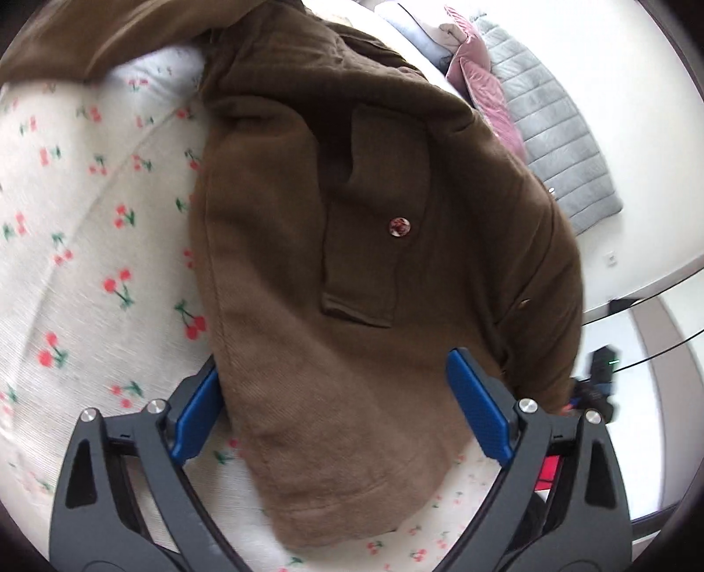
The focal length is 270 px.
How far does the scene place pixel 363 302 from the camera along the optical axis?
135 millimetres

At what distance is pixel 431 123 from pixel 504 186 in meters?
0.060

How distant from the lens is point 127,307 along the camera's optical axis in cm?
7.0

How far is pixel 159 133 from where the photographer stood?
94 millimetres

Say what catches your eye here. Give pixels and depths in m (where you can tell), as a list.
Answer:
- large brown coat (352, 263): 0.134 m
- grey padded headboard (559, 131)
- cherry-print sheet (79, 246)

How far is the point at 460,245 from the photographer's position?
176mm

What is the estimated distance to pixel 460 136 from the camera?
4.93 inches

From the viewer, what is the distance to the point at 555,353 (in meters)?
0.187

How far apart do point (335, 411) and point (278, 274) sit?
0.057m

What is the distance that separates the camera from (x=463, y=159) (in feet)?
0.448

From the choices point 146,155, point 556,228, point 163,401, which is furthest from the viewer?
point 556,228

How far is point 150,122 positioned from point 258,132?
0.193 ft

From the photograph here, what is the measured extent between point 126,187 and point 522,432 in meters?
0.163

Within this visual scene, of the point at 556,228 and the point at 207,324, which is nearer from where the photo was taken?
the point at 207,324

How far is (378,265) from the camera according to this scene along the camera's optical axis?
5.58 inches

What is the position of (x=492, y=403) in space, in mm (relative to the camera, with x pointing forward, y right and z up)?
(69, 47, -39)

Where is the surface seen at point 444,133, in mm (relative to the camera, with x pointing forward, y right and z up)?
(129, 58, 82)

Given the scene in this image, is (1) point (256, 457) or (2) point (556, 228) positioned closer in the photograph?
(1) point (256, 457)
